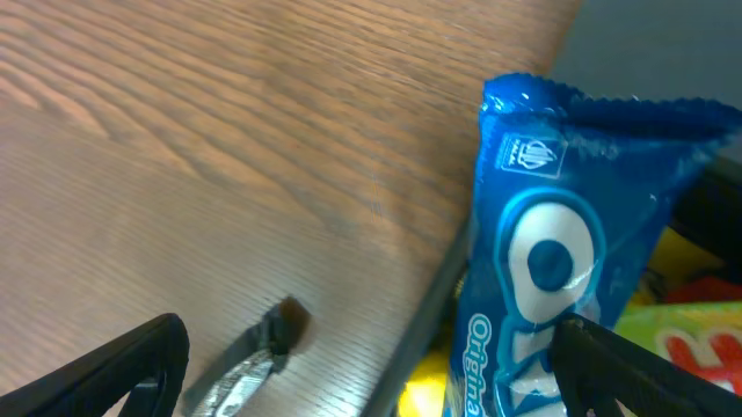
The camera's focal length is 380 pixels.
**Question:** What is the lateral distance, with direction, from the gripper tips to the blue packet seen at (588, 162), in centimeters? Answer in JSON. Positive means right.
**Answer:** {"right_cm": 5.5}

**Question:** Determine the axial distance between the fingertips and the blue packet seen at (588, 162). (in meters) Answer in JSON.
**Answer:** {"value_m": 0.019}

